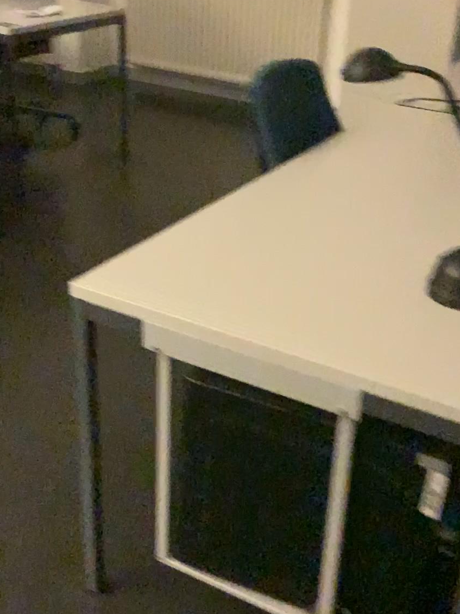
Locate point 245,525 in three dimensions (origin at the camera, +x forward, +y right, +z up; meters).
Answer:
(1.59, 0.03, -0.40)

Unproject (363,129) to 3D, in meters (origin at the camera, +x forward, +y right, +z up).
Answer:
(2.58, 0.40, 0.53)

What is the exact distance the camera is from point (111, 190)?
400cm

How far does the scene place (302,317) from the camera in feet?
4.79

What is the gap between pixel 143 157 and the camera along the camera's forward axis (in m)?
4.42

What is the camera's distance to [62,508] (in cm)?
211

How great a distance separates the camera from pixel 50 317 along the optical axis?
2.91 m

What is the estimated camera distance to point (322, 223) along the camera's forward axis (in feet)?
5.99

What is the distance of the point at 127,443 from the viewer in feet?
7.61

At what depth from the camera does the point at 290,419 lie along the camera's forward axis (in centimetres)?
146

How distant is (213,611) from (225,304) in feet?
2.35

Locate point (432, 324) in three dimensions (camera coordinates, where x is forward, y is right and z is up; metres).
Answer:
(1.45, 0.34, -0.03)

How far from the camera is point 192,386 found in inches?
60.0
